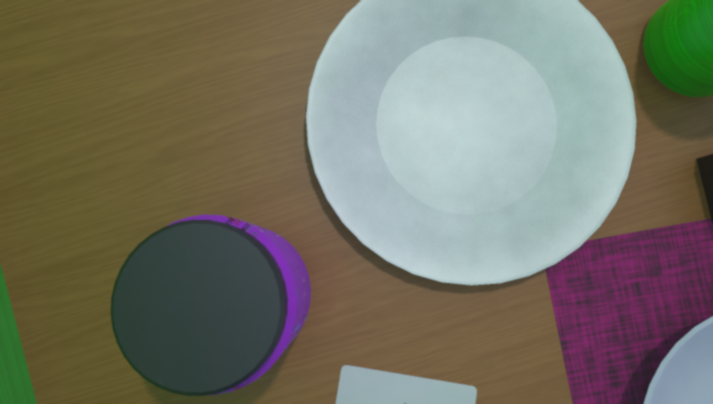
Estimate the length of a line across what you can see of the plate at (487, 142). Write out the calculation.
True size: about 20.1 cm
Opposite edges: (308, 142), (634, 142)
Apparent size = 634 - 308 = 326 px
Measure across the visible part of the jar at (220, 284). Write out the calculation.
True size: about 8.6 cm
Opposite edges: (145, 378), (265, 229)
Apparent size = sqrt((265 - 145)^2 + (378 - 229)^2) = 191 px
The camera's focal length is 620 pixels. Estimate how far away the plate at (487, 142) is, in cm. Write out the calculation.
Distance from the camera = focal length * true size / apparent size = 620 * 20.1 / 326 = 38.2 cm
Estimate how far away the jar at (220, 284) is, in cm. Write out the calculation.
Distance from the camera = focal length * true size / apparent size = 620 * 8.6 / 191 = 27.9 cm
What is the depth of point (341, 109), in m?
0.393
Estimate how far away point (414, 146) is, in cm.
40.0
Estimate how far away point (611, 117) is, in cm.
38.9
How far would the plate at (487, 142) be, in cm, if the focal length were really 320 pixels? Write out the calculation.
Distance from the camera = focal length * true size / apparent size = 320 * 20.1 / 326 = 19.7 cm
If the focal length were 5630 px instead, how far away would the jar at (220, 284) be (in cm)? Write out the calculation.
Distance from the camera = focal length * true size / apparent size = 5630 * 8.6 / 191 = 253.5 cm
